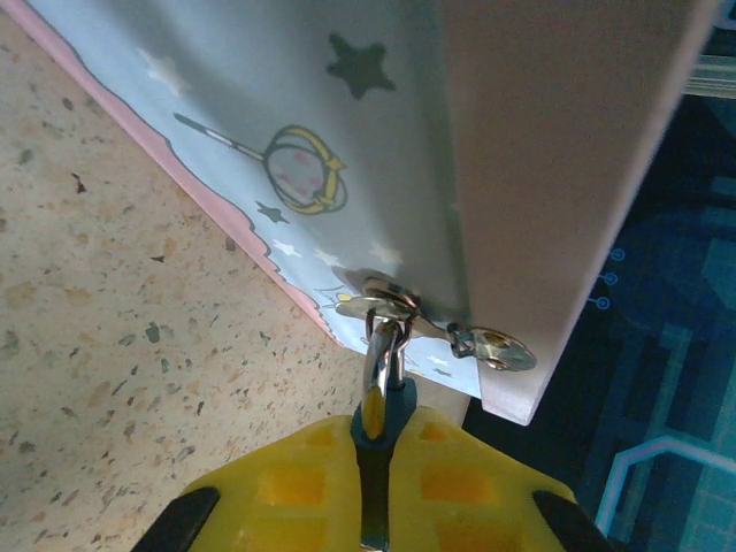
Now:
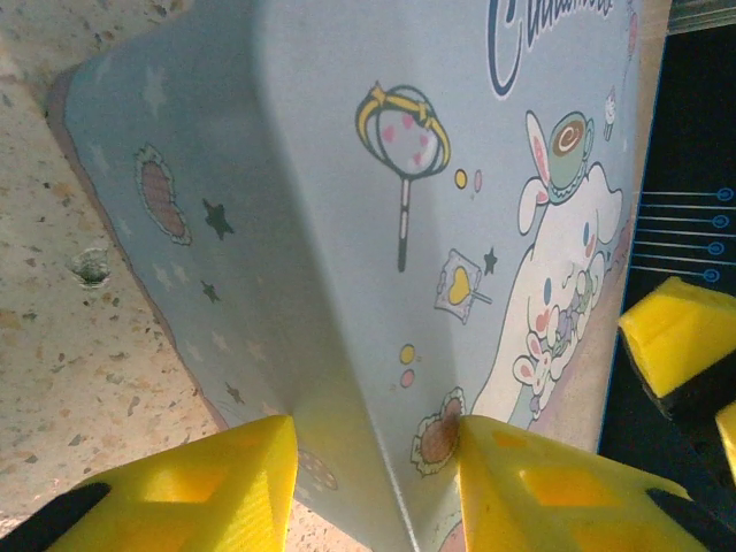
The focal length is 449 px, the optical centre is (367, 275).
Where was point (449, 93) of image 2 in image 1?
out of view
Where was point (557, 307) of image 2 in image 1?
hidden
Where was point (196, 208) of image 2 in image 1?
moved
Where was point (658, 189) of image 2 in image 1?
hidden
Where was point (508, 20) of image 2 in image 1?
out of view
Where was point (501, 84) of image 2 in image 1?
out of view
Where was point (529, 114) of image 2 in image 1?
out of view
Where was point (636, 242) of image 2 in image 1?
hidden
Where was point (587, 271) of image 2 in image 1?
hidden
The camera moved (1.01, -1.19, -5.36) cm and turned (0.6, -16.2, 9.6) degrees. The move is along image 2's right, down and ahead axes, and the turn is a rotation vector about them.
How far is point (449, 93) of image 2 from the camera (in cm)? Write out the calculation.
Same point in image 1: out of view, so can't triangulate
Depth ~ 6.7 cm
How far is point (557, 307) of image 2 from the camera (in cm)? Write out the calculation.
Same point in image 1: hidden, so can't triangulate
Depth ~ 12.8 cm
